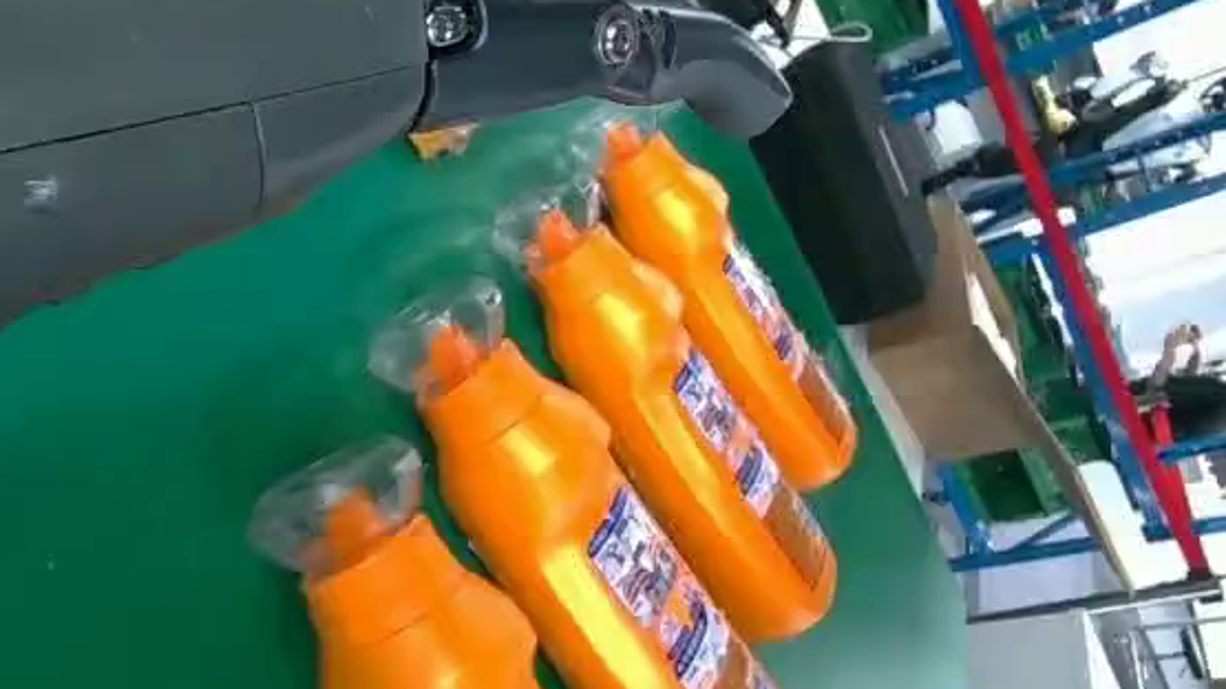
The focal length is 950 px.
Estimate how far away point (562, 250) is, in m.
0.468
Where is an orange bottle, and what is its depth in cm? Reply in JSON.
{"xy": [663, 193], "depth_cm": 54.9}
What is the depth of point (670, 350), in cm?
47.0
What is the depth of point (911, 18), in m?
2.010
